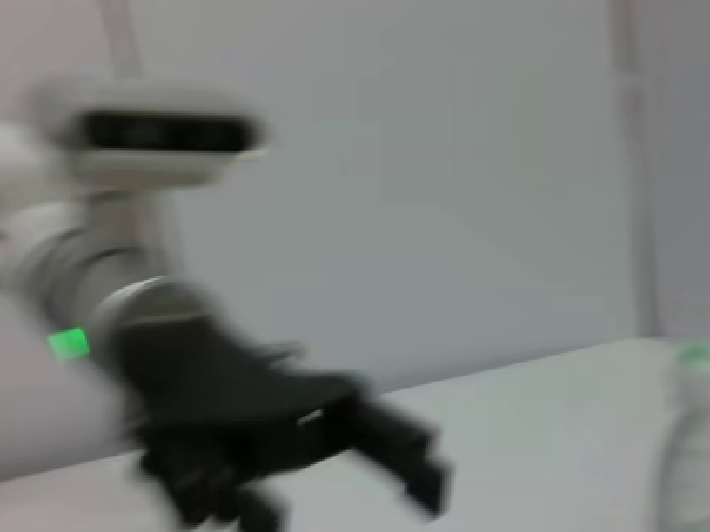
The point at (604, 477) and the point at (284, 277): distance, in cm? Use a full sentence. Measured point to point, the point at (604, 477) and the point at (284, 277) are 31.0 cm apart.
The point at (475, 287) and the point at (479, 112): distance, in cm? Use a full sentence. Measured point to point, the point at (475, 287) and the point at (479, 112) are 15.1 cm apart.
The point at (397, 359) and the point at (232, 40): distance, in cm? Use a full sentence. Measured point to point, the point at (397, 359) and the point at (232, 40) are 29.6 cm apart.
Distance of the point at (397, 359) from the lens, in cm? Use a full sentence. In camera coordinates, the point at (397, 359) has a depth of 90.2 cm.
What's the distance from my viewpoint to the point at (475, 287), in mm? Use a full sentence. The camera is separated from the point at (475, 287) by 902 mm.
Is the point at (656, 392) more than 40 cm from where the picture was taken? Yes.
